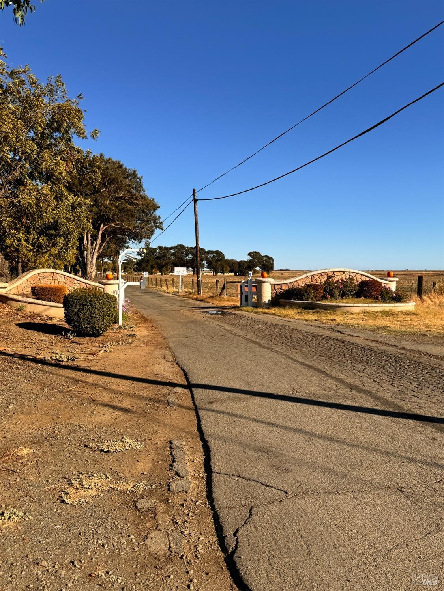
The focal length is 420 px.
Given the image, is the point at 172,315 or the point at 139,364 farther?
the point at 172,315

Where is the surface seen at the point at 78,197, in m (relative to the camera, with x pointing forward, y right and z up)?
(19.05, -6.51, 4.45)

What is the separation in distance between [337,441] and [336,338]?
7.27 m

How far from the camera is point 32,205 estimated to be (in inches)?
636

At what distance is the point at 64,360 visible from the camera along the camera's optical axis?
7902 mm

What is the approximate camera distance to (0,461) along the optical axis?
3795 mm

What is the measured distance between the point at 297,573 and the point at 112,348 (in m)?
7.68

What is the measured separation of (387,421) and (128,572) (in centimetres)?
346

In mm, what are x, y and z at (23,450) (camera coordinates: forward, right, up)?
(4031, -1908, -1492)

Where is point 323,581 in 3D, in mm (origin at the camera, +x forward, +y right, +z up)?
(2322, 558, -1581)

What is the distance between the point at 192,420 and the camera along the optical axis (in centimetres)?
505

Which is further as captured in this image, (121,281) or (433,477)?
(121,281)

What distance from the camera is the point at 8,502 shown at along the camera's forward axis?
123 inches

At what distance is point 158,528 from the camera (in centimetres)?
284

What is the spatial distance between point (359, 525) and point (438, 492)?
86cm

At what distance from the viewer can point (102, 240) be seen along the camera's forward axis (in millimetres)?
44406

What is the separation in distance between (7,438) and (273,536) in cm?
299

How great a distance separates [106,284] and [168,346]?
6183 millimetres

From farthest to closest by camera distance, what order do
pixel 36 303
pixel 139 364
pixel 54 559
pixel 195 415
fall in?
pixel 36 303, pixel 139 364, pixel 195 415, pixel 54 559

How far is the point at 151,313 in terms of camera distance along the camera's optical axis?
723 inches

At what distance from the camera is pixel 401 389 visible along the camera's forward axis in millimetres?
6215

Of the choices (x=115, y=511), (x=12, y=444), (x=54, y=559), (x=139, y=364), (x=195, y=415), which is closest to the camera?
(x=54, y=559)

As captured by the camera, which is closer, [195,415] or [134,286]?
[195,415]
